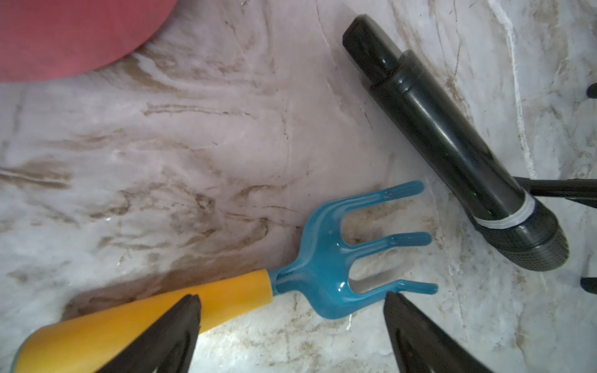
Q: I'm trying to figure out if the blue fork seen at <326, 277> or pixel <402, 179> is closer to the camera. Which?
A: The blue fork seen at <326, 277>.
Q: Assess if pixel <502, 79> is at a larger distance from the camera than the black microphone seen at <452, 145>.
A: Yes.
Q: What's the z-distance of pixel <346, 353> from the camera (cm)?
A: 15.0 cm.
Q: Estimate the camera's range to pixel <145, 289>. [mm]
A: 109 mm.
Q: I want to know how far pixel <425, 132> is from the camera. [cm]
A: 14.5 cm.
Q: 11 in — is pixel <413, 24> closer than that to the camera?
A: Yes.
